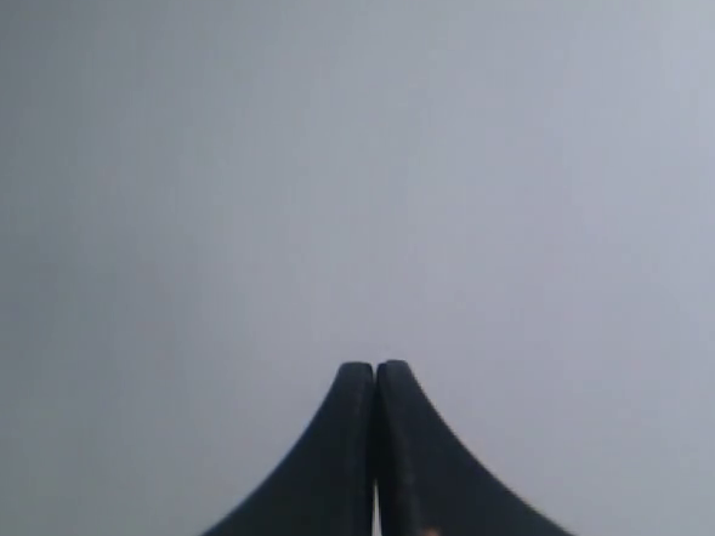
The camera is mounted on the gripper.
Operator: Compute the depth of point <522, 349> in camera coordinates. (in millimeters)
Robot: It's roughly 639 millimeters from the lens.
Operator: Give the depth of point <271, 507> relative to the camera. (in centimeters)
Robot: 7 centimeters.
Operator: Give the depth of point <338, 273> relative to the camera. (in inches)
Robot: I'd estimate 27 inches.
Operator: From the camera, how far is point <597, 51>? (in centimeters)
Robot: Close to 61 centimeters.
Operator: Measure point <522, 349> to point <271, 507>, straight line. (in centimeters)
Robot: Around 60 centimeters, point to point.
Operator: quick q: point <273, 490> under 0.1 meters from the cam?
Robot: yes
